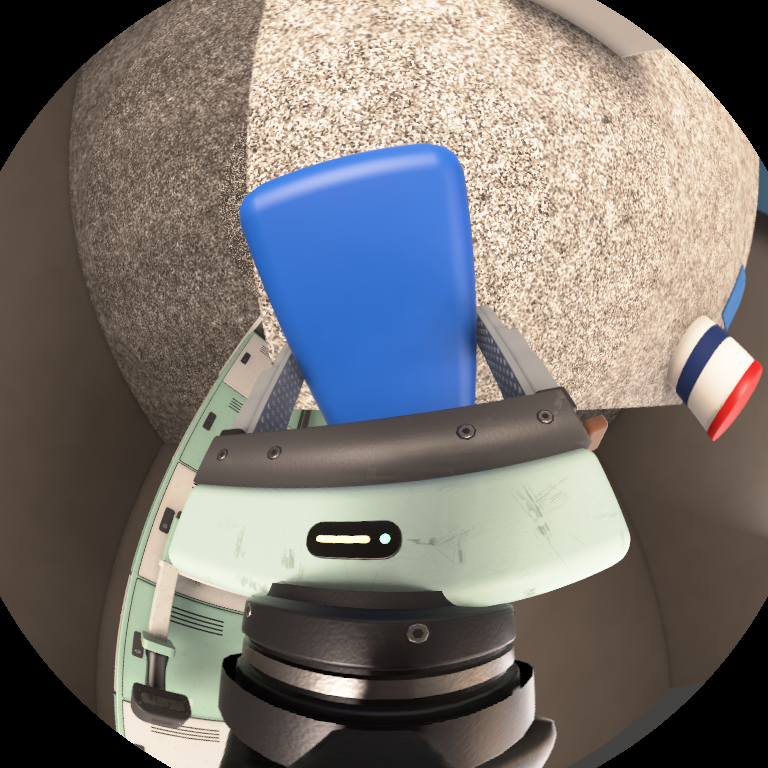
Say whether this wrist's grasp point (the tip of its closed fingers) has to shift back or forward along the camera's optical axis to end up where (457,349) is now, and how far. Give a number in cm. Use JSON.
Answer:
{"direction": "back", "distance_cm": 2.5}

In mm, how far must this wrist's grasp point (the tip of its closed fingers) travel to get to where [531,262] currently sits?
307

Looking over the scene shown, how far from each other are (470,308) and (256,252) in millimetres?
98

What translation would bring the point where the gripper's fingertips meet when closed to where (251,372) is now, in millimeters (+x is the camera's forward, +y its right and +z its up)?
(681, -456, 12)

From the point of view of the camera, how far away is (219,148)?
59.4 centimetres

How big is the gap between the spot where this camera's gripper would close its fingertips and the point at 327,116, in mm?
295

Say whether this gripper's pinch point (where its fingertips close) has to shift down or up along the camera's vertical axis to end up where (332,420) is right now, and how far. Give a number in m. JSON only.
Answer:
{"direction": "down", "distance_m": 0.050}

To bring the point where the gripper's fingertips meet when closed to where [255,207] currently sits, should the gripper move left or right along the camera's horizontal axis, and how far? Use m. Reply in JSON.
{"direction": "left", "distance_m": 0.052}

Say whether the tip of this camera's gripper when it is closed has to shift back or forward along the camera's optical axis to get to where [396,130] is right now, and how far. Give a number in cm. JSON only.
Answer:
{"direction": "forward", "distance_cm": 5.7}

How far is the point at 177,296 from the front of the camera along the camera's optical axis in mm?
984

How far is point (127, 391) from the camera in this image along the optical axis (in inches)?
51.40

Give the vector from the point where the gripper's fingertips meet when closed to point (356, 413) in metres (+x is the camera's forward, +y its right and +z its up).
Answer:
(0.001, -0.017, -0.045)

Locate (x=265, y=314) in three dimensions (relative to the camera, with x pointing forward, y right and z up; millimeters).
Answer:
(359, -177, 104)

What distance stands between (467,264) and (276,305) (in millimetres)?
86

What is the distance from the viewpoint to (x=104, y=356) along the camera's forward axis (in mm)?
1056

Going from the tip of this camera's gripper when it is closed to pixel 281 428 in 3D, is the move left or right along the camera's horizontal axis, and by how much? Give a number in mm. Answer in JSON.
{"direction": "left", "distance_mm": 50}

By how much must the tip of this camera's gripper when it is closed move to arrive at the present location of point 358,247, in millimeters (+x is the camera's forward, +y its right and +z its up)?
(-57, -11, 26)

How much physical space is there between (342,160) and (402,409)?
128 millimetres

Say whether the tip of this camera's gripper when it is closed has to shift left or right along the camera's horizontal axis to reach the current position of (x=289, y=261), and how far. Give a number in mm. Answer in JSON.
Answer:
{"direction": "left", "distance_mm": 40}

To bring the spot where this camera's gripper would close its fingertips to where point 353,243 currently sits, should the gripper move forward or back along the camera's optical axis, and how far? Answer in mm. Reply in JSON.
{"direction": "back", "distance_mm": 58}
